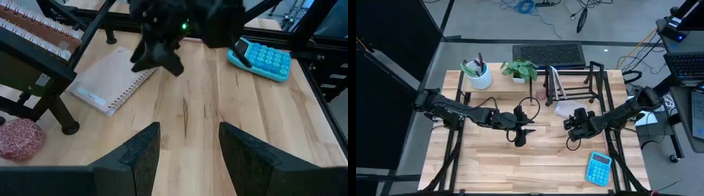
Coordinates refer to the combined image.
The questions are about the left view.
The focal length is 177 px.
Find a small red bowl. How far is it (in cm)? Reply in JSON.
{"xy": [19, 138], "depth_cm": 26.2}
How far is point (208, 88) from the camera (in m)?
0.41
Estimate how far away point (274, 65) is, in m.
0.42
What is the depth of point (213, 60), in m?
0.47
